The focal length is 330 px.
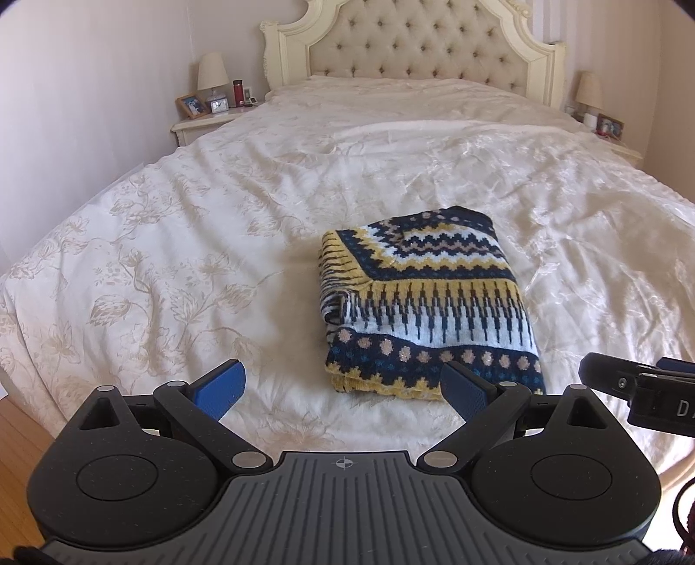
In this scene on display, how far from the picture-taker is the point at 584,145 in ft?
3.043

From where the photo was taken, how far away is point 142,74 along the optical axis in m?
1.194

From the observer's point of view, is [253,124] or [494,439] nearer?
[494,439]

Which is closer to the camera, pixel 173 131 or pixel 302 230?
pixel 302 230

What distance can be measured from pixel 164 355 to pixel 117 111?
1564 millimetres

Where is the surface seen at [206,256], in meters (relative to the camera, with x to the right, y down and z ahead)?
(-0.185, -0.046, 0.408)

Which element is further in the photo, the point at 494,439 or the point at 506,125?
the point at 506,125

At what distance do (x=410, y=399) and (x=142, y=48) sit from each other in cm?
199.8

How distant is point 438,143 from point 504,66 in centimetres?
131.3

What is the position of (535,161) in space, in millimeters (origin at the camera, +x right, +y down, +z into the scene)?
(517, -348, 716)

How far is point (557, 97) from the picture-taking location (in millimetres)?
1418

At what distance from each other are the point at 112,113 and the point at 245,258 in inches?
57.16

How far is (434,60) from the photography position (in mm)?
1440

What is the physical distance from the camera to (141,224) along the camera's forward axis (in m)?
0.457

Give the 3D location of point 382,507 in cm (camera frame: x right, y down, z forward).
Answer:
(0.7, 3.9, 4.9)

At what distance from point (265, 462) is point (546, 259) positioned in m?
0.435

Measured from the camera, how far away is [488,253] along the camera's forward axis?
1.098 ft

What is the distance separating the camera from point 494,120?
1069 millimetres

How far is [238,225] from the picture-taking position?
0.462 meters

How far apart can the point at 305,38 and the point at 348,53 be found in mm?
271

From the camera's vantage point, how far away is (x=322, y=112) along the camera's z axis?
1064 mm

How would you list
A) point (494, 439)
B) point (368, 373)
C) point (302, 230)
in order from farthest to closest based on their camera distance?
point (302, 230)
point (368, 373)
point (494, 439)

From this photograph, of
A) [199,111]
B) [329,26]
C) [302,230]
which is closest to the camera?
[302,230]
